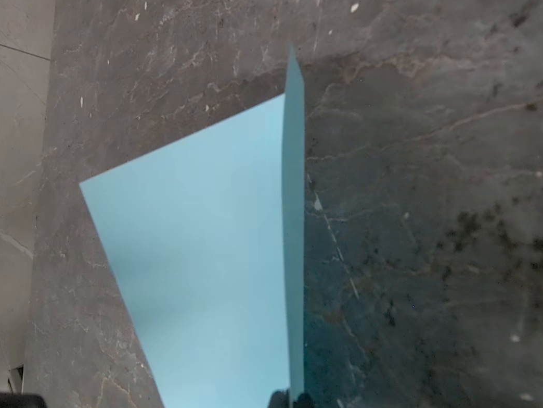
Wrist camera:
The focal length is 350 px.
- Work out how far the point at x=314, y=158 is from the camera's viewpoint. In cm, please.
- 13.7 centimeters
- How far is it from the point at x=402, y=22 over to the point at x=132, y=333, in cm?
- 23.9 centimeters
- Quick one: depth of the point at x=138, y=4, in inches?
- 10.6 inches
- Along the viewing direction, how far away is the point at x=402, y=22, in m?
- 0.113 meters
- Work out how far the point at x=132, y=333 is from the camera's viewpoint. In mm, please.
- 250 millimeters
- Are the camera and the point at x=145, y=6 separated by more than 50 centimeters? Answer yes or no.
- No
